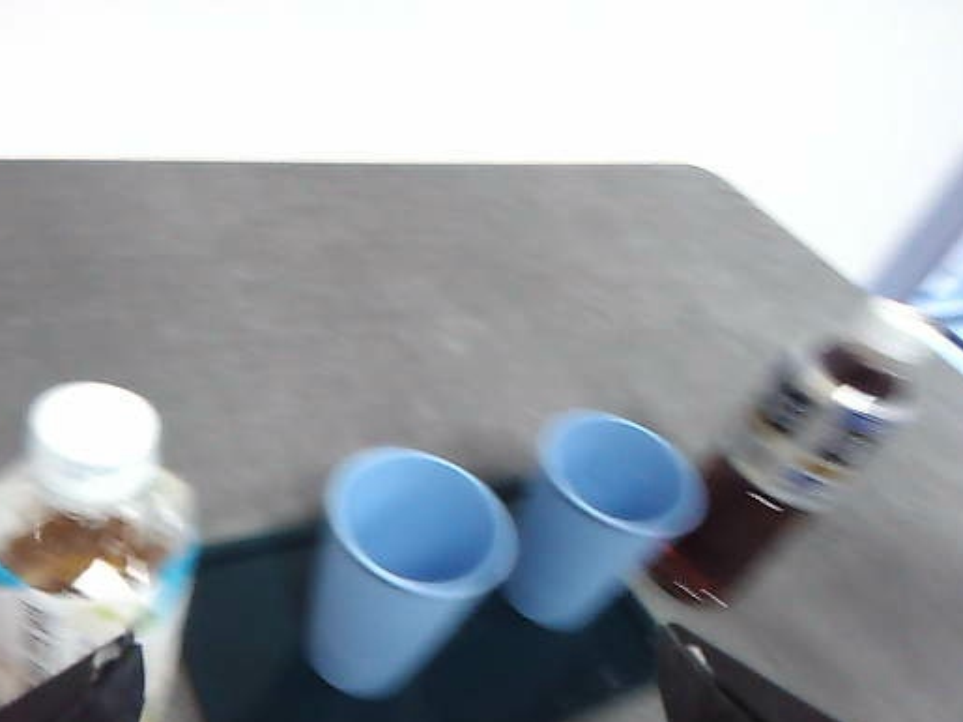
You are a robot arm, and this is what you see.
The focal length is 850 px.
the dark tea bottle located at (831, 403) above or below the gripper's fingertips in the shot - above
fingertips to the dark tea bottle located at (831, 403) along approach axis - 29.9 centimetres
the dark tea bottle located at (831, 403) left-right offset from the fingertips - 21.1 centimetres to the right
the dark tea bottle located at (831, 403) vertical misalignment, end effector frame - 5.5 centimetres down
